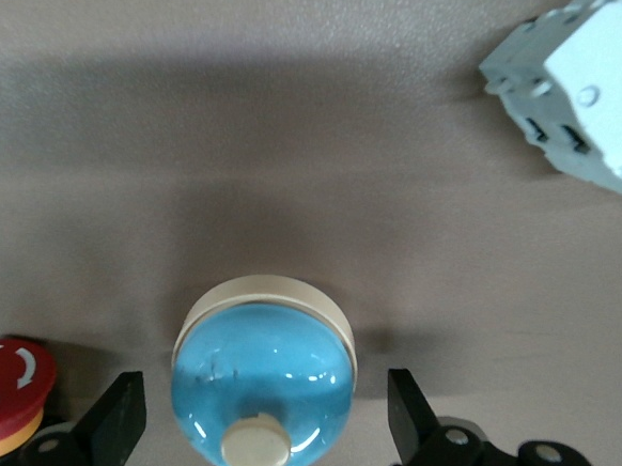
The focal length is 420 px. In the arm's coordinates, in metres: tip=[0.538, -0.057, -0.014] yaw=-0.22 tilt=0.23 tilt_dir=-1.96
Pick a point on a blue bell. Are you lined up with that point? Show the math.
Blue bell: pixel (264, 386)
Going straight down, the gripper lands at: (265, 377)
Offset right in the image: about 0.004 m
Offset up in the image: about 0.030 m, after correcting for the viewing angle (in raw pixels, the point is below the landing spot)
Image right, in the arm's axes = (cos(yaw), sin(yaw)) = (cos(-0.22), sin(-0.22)) = (0.976, -0.218)
Image up, in the arm's axes = (-sin(yaw), cos(yaw)) = (0.218, 0.976)
Move = offset right * image right + offset up * image up = 0.004 * (0.976, -0.218) + 0.030 * (0.218, 0.976) = (0.010, 0.028) m
Target = tip + move = (0.538, -0.057) + (0.010, 0.028) = (0.548, -0.029) m
Length of the move = sqrt(0.010^2 + 0.028^2) = 0.030 m
Lined up (within 0.02 m)? 0.030 >= 0.02, so no
